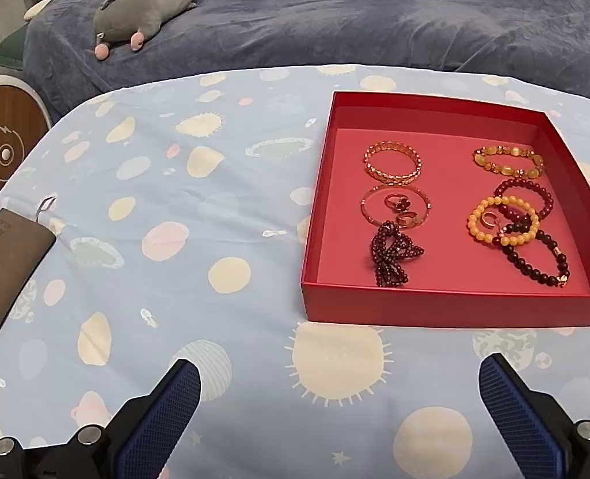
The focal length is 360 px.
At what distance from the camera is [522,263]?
0.243 meters

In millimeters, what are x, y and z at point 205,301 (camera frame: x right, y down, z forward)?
(-70, 47, 265)

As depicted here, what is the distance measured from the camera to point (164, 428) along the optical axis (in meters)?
0.083

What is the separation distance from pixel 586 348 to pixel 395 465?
172mm

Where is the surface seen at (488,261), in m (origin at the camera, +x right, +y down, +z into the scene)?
(0.156, 0.017, 0.255)

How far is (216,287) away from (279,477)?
14.9 cm

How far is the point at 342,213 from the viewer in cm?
30.3

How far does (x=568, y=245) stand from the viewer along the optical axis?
9.88 inches

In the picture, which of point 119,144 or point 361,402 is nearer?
point 361,402

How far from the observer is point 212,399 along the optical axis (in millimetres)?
216

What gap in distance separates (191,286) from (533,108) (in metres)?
0.497

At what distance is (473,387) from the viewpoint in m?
0.196

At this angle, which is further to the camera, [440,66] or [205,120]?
[440,66]

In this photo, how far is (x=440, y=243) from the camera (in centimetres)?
27.2

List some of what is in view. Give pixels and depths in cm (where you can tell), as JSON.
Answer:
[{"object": "black bead bracelet", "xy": [538, 263]}, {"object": "gold chain bangle", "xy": [392, 162]}, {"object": "red tray", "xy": [457, 306], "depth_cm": 20.1}, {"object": "dark red bracelet", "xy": [524, 196]}, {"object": "worktop", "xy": [233, 435], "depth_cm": 19.9}, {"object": "yellow bead bracelet", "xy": [502, 222]}]

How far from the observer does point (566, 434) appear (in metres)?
0.055

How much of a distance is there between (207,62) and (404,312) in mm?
926

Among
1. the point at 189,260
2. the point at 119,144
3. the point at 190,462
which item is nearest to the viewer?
the point at 190,462
